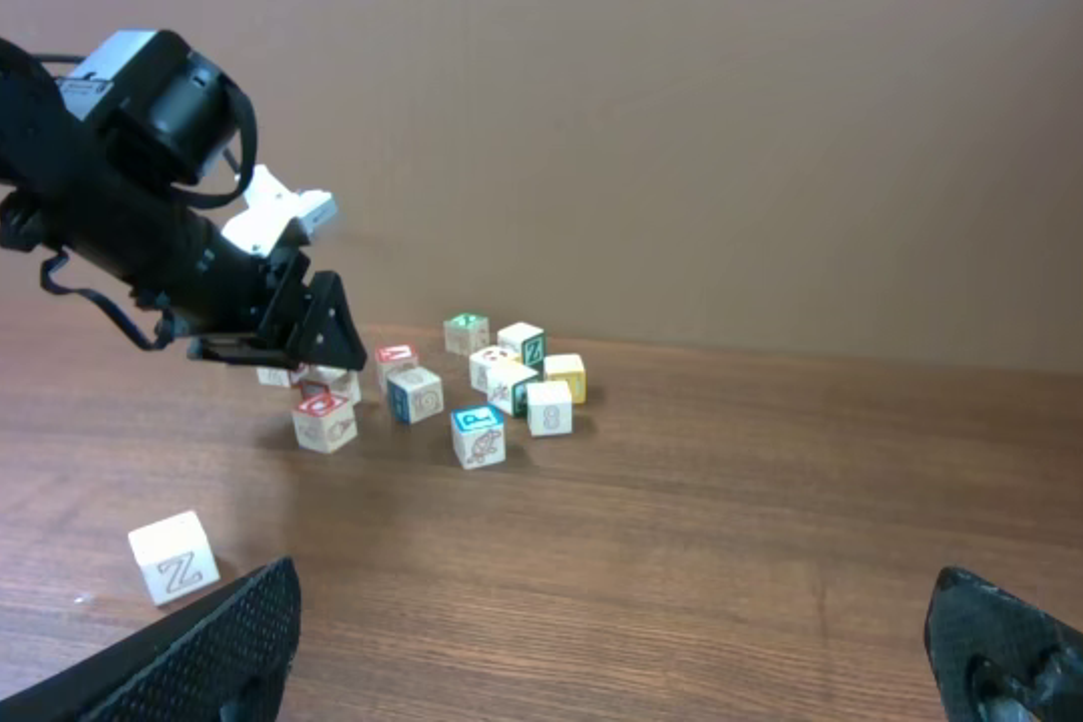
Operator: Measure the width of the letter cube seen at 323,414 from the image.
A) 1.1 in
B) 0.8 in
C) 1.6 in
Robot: C
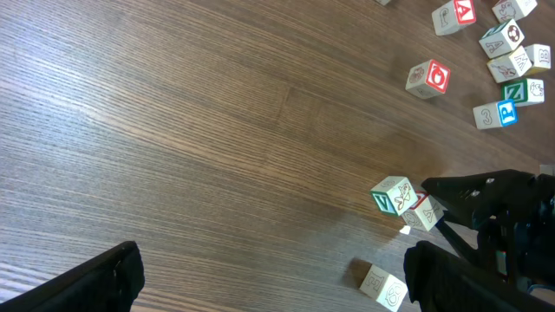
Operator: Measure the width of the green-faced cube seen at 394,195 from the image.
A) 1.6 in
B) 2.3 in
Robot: A
